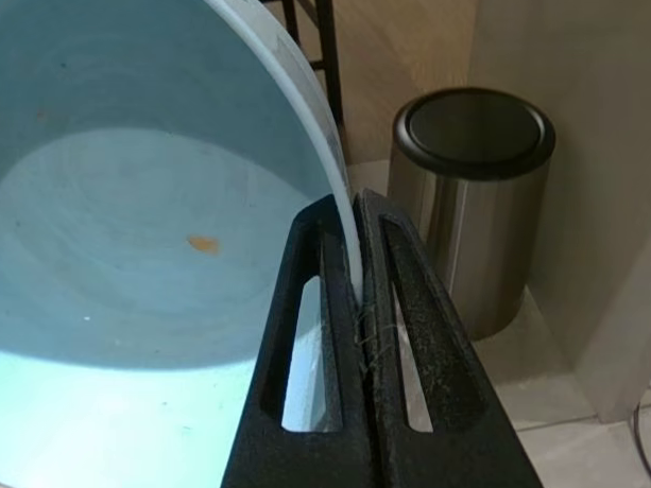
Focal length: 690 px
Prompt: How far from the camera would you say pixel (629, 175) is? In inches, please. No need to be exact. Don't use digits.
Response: thirty-one inches

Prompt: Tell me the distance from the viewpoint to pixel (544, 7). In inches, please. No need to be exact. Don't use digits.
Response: thirty-five inches

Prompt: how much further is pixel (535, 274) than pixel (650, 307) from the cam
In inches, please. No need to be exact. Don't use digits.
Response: eleven inches

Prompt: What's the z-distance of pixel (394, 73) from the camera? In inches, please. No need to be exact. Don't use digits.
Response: sixty-four inches

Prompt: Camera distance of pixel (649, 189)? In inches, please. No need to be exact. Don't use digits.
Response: twenty-nine inches

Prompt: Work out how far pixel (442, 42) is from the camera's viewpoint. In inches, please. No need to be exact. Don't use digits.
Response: sixty-nine inches

